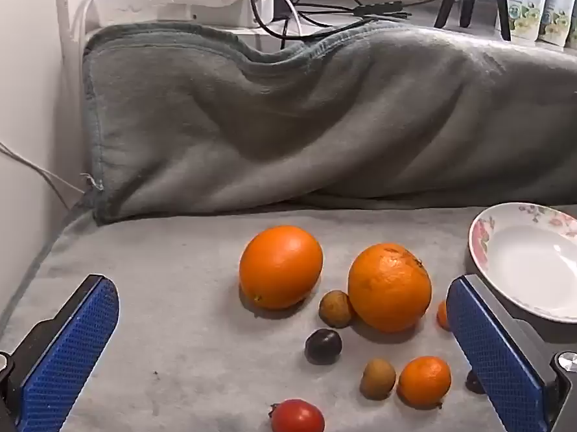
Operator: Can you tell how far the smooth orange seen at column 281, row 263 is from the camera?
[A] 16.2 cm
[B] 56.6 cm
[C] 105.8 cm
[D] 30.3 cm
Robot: D
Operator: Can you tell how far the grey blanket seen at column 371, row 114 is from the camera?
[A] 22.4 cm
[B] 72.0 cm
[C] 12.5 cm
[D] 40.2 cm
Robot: D
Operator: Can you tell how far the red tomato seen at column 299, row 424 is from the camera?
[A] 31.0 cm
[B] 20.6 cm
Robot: B
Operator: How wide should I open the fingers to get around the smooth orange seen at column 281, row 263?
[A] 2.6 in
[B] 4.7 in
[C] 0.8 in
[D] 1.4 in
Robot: A
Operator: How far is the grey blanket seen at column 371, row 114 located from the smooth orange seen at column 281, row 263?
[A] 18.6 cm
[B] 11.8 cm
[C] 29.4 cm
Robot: A
